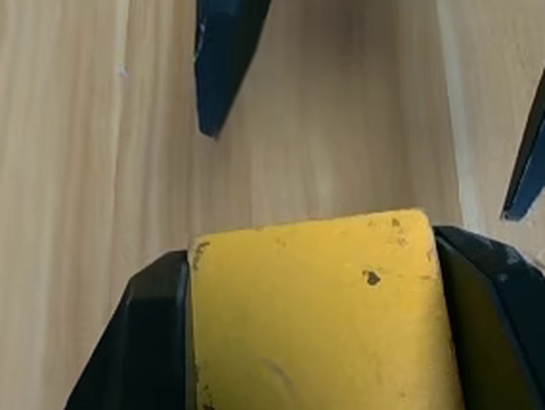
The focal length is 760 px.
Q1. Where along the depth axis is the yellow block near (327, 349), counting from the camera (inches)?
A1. Approx. 4.2 inches

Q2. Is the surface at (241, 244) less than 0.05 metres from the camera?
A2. No

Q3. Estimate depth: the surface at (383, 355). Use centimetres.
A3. Approx. 10.6 centimetres

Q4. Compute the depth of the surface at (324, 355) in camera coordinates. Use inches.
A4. Approx. 4.2 inches

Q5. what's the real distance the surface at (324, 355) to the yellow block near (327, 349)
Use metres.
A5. Approx. 0.001 metres

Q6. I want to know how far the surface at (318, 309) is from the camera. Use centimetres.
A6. Approx. 11.0 centimetres

